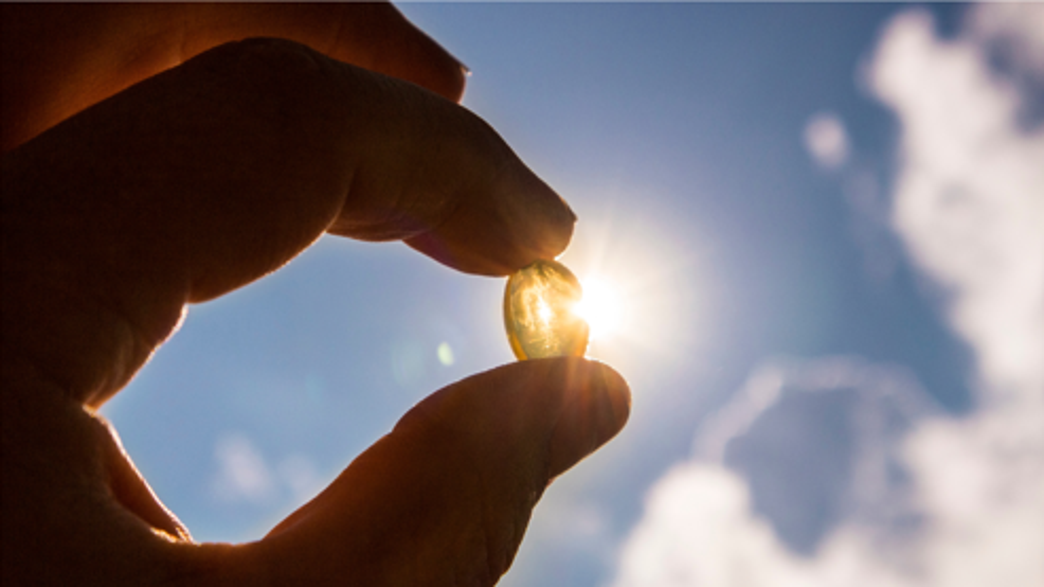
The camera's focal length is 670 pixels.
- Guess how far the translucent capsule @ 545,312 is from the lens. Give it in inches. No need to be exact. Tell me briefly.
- Relative to the camera, the translucent capsule @ 545,312 sits at a depth of 4 inches.
